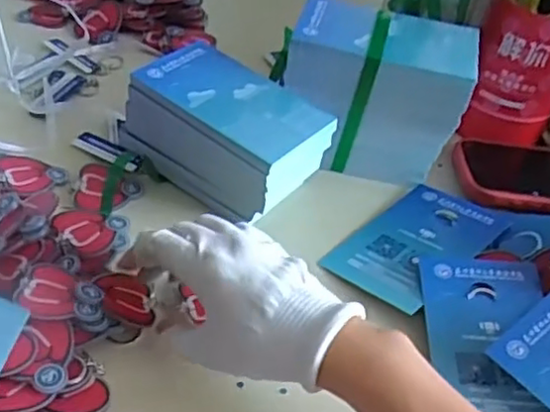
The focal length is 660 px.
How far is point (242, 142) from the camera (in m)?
0.476
